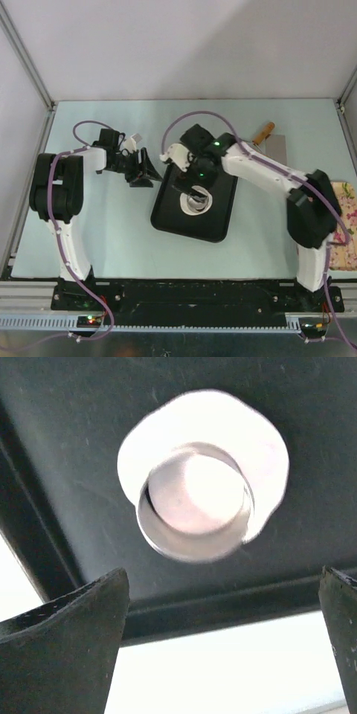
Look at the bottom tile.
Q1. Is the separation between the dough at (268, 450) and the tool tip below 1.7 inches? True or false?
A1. false

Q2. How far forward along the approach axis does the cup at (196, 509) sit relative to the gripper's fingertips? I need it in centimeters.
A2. about 7.4 centimeters

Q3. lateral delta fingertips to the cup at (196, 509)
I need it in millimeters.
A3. 19 millimeters to the left

